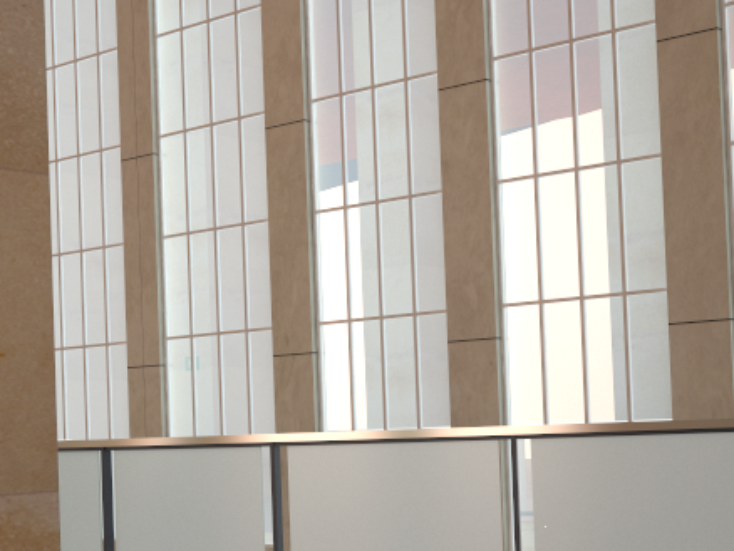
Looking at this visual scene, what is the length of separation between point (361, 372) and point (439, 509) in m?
8.12

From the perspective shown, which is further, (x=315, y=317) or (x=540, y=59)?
(x=315, y=317)

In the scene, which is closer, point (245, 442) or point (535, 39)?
point (245, 442)

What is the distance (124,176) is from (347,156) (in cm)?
473

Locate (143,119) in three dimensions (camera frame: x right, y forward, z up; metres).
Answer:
(-3.73, 24.71, 2.58)

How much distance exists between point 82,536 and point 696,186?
27.7 feet

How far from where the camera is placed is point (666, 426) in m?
13.3

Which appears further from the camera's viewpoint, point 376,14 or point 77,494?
point 376,14

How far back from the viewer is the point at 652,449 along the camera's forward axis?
1338cm

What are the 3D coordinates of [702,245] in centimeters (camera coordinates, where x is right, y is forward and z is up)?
(404, 1831, 34)

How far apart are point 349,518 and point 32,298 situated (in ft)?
17.7

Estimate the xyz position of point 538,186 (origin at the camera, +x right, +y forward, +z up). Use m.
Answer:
(2.26, 19.98, 1.16)

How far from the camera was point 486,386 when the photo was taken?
2013cm

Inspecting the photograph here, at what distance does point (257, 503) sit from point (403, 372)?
7.02 m

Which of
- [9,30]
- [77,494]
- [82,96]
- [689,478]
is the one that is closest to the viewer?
[9,30]

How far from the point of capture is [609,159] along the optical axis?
19.3 m

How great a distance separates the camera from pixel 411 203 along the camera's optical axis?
2125 cm

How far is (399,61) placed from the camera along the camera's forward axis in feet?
70.8

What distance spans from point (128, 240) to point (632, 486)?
43.7 feet

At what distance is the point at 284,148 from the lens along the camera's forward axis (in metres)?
22.7

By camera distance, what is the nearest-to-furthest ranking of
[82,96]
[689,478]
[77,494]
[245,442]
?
[689,478], [245,442], [77,494], [82,96]

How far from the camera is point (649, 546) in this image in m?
13.3

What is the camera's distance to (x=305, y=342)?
874 inches
